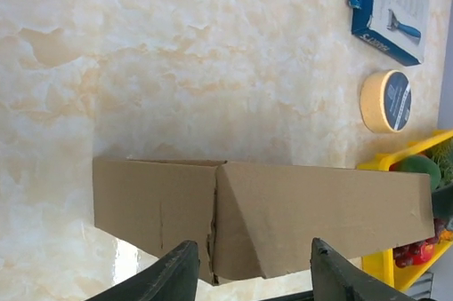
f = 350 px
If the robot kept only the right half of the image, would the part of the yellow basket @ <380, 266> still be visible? yes
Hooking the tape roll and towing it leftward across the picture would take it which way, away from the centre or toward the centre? toward the centre
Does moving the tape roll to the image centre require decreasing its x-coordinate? yes
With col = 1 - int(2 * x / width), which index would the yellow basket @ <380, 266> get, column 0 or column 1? column 0
